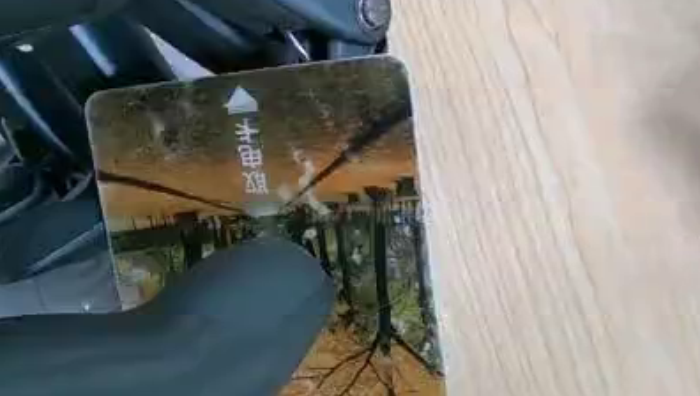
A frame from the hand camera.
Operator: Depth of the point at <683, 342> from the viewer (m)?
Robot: 0.251
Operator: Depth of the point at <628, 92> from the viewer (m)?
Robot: 0.276
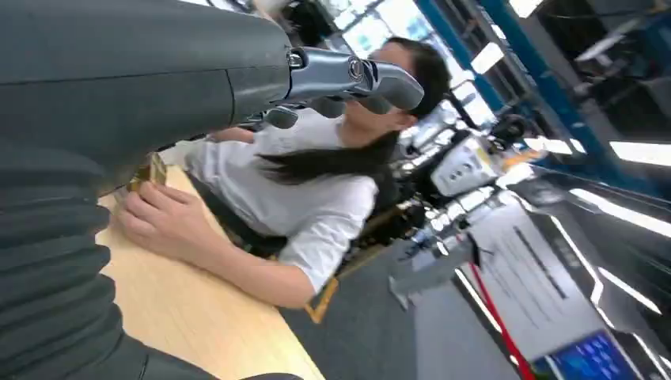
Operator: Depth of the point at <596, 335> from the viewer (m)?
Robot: 4.705
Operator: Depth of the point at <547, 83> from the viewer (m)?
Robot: 3.057
